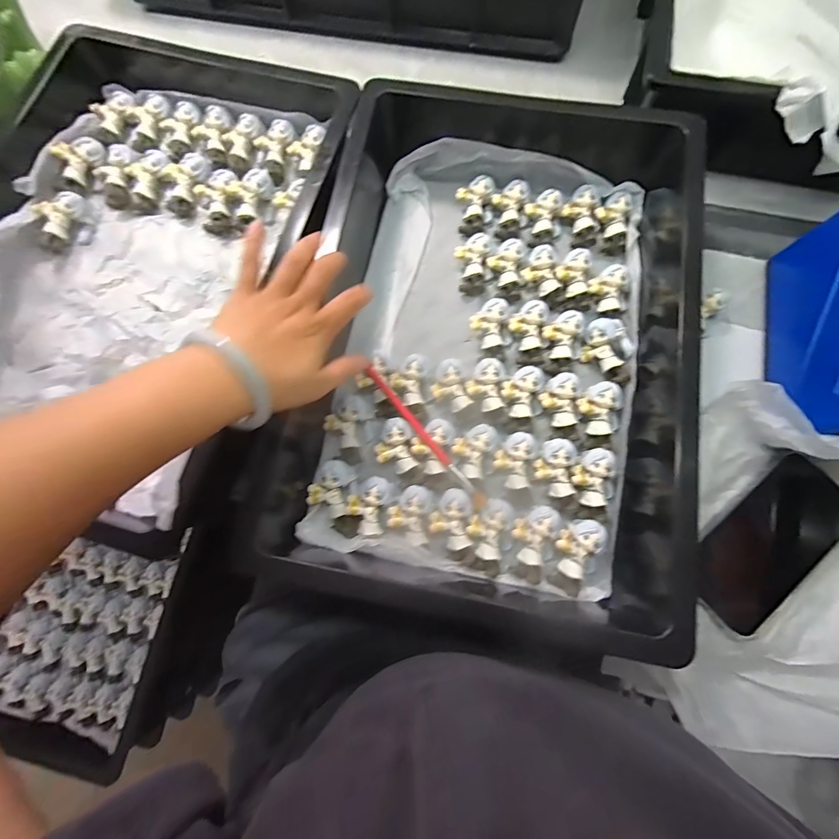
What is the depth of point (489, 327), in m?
0.36
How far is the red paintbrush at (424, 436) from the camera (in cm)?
33.5
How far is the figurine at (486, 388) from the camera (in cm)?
35.4
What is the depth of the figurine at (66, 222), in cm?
37.1
